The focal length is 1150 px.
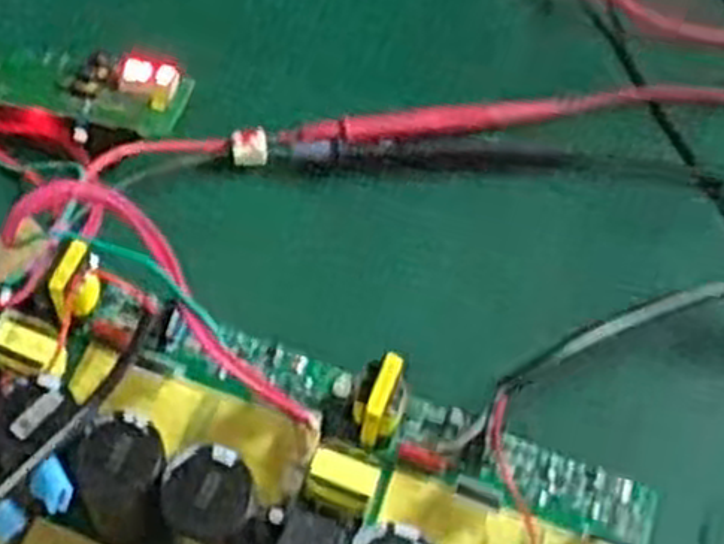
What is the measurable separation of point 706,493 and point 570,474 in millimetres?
50

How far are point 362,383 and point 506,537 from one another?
0.07 metres

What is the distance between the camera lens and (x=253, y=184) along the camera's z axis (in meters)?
0.48

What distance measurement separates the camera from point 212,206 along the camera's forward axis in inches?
18.59

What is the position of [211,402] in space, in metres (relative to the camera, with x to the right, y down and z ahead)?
(-0.056, 0.047, 0.420)

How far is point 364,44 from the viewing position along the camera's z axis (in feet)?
1.85

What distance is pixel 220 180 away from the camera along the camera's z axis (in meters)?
0.48

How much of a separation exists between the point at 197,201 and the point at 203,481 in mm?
152

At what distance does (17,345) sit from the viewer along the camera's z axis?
400 millimetres

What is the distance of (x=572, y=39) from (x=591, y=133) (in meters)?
0.07

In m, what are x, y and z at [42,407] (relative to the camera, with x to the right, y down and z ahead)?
(-0.102, 0.043, 0.360)

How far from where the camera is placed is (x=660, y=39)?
0.54 meters

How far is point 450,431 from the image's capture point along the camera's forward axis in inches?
16.57

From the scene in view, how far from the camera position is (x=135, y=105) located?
0.47m

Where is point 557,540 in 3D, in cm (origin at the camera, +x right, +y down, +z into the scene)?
(6.5, 9.1, 41.0)

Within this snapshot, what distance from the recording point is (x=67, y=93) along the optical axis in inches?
18.50

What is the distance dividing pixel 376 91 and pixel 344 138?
0.280 feet
